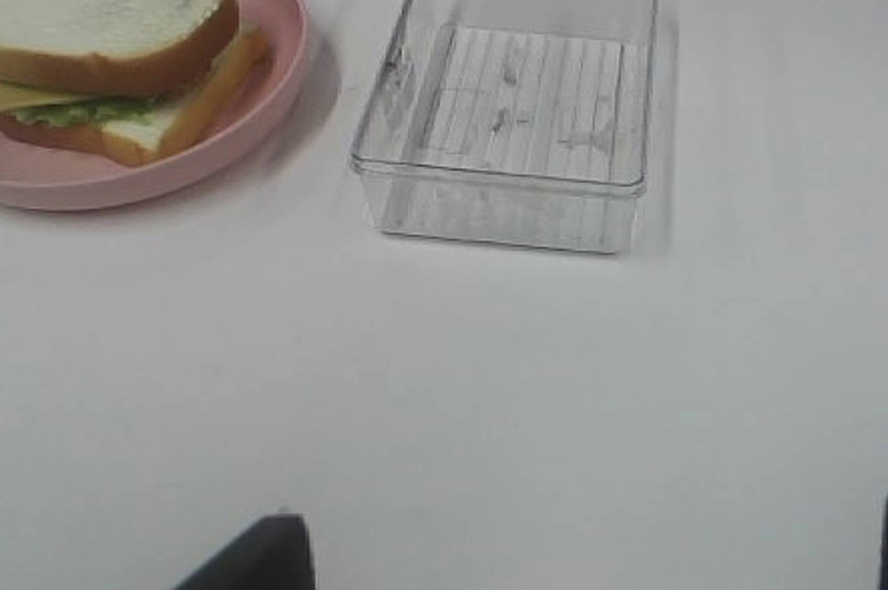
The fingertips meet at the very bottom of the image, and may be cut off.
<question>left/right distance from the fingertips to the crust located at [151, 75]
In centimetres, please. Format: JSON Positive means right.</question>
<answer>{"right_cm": -19.3}</answer>
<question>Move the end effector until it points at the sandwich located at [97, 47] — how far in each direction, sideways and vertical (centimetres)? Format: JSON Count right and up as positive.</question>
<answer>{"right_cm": -21.5, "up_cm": 2.0}</answer>
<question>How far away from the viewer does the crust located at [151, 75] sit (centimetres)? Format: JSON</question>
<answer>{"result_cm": 47.2}</answer>
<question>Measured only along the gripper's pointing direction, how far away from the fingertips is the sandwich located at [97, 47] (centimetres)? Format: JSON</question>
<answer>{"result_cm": 38.1}</answer>
